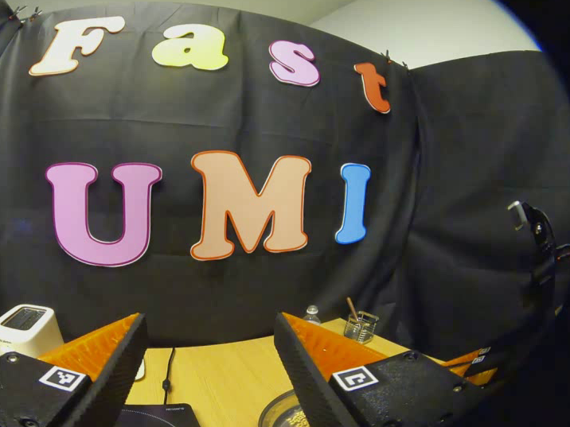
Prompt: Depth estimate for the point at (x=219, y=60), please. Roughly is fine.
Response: 58 cm.

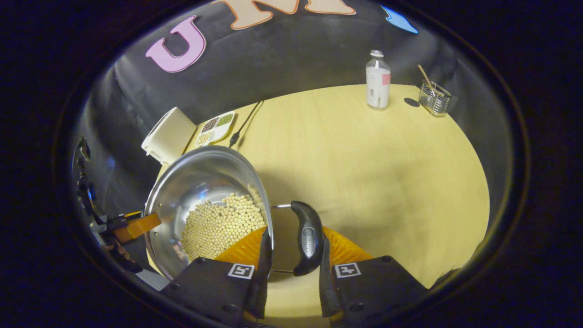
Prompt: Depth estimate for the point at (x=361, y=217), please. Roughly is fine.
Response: 20 cm.

